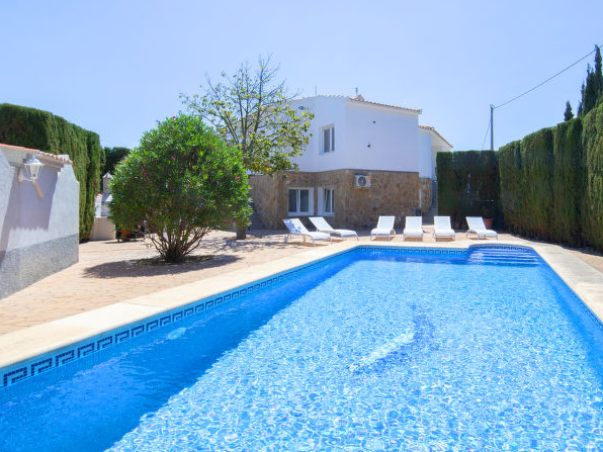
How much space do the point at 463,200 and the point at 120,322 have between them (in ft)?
64.5

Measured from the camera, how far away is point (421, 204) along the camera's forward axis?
29.0 meters

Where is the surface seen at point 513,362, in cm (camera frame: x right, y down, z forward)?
(230, 148, 479)

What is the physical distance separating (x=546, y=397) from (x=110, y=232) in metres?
15.9

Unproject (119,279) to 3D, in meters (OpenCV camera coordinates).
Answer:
(-3.37, 1.00, 8.03)

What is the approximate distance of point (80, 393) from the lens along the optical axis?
3820 millimetres

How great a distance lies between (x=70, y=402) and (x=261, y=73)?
625 inches

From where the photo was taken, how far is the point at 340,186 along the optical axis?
21507mm

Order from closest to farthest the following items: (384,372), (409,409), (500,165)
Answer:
(409,409) < (384,372) < (500,165)

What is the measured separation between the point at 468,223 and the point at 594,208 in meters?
5.51

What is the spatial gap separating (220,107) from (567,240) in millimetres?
12871

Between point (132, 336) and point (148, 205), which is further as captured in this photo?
point (148, 205)

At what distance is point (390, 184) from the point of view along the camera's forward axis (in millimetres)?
22433

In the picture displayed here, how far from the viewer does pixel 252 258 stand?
11.4m

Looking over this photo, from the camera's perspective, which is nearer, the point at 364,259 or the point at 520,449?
the point at 520,449

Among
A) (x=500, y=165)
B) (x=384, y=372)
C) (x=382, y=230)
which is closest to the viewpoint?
(x=384, y=372)

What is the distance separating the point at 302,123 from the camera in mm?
22814

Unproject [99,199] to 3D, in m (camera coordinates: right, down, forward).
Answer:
(-9.26, -1.20, 20.01)

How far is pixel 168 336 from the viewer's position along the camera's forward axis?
5.31 m

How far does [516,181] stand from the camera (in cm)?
1859

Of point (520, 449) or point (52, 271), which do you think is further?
point (52, 271)

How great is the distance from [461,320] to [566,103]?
33.5 m

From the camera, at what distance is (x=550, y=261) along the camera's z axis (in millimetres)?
10231
